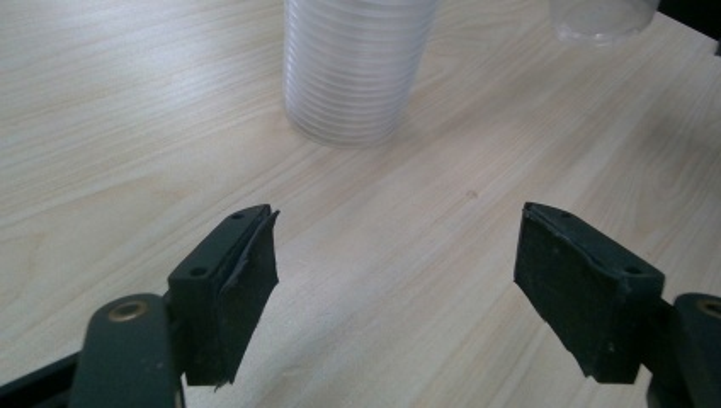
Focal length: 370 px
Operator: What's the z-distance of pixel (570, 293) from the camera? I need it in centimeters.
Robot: 7.8 centimeters
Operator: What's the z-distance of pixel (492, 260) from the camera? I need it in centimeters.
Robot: 18.0 centimeters
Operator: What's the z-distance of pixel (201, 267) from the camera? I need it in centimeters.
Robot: 6.9 centimeters
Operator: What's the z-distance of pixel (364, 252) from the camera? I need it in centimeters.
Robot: 17.1 centimeters
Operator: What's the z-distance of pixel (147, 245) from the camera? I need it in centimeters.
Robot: 15.5 centimeters
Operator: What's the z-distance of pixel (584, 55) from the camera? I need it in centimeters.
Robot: 31.7 centimeters
